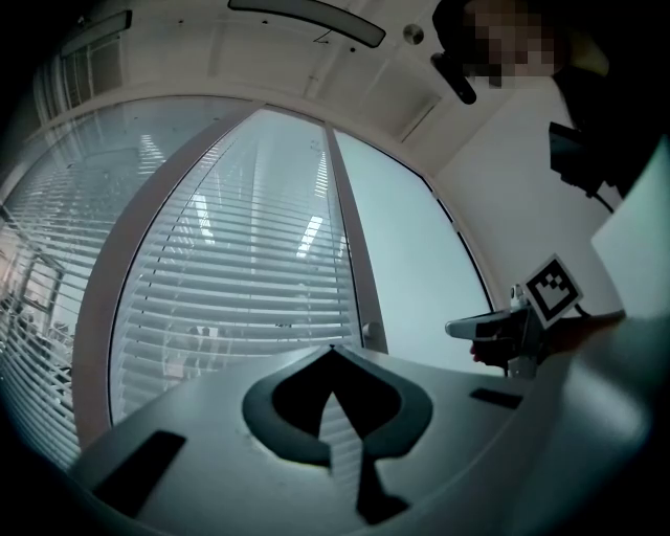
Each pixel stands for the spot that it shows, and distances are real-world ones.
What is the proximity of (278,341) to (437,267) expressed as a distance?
0.594 meters

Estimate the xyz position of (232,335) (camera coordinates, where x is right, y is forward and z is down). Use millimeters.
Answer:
(-143, 191, 96)

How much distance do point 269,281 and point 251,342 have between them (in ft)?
0.333

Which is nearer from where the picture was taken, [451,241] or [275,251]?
[275,251]

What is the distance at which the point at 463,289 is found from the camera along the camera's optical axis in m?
0.585

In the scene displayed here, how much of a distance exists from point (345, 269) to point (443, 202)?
4.036 feet

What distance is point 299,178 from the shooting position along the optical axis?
412 millimetres

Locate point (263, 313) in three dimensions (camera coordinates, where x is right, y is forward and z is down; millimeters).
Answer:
(-108, 225, 70)

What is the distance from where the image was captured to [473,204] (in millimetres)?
1027

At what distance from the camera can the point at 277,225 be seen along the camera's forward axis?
309mm

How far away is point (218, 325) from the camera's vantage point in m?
0.188

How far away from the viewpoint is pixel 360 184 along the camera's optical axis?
0.576m

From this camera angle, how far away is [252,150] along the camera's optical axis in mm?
389

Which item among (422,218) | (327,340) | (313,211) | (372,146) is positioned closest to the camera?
(327,340)

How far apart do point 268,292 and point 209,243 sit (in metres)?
0.137

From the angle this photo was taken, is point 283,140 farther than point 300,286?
Yes

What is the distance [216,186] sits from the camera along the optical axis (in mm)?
280

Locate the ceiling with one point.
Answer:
(314, 62)
